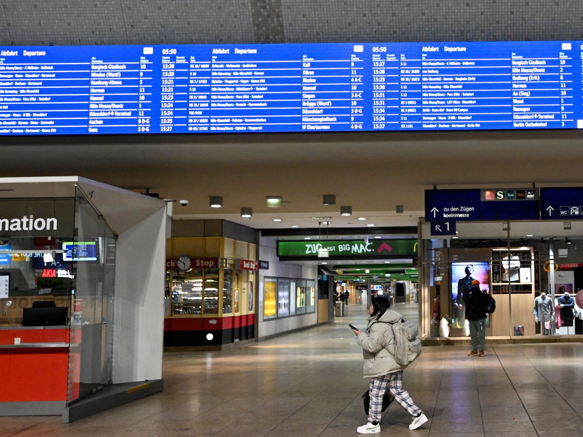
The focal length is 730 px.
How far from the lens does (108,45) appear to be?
364 inches

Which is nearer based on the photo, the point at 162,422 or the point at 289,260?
the point at 162,422

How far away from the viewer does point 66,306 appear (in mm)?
8728

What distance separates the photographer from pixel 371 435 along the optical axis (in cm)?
663

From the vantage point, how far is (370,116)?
880 cm

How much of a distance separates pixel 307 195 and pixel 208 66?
447 centimetres

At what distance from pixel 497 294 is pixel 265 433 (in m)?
12.9

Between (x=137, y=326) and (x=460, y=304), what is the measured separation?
10.7 meters

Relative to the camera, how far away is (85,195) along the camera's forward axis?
27.1 ft

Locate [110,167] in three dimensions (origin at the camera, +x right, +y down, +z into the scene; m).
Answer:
(-2.53, -0.71, 10.19)

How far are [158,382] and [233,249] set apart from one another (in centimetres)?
1021

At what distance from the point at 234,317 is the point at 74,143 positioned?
1131 centimetres

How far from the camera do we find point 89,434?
6.94 meters

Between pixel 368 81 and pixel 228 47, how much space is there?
5.76ft

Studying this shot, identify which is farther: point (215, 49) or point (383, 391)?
point (215, 49)

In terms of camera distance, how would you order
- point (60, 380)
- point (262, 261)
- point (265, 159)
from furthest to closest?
1. point (262, 261)
2. point (265, 159)
3. point (60, 380)

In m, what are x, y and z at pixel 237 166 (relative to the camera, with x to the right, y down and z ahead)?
(-0.75, -0.73, 10.07)

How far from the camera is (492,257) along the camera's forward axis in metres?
18.5

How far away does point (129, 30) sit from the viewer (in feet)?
30.8

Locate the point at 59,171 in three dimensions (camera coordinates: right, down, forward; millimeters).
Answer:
(-3333, -677, 10441)

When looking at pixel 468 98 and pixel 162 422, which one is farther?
pixel 468 98

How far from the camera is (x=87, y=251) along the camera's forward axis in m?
8.63

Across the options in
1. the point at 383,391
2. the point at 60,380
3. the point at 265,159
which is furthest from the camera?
the point at 265,159
